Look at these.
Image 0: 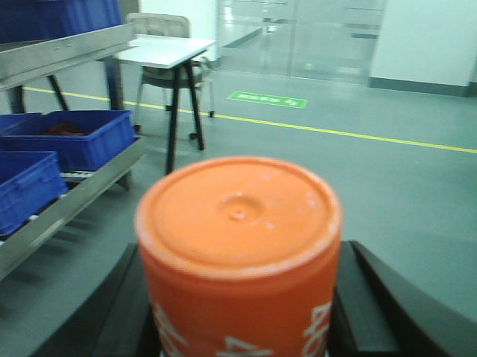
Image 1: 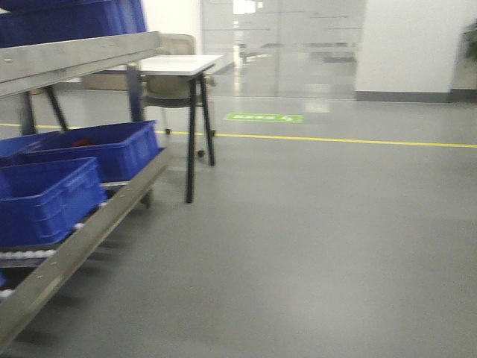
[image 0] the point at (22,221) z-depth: 4.0 feet
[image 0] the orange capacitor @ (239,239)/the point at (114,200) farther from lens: The point at (114,200)
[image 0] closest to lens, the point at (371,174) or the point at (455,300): The point at (455,300)
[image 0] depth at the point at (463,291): 4.9 feet
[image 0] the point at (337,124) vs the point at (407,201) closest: The point at (407,201)
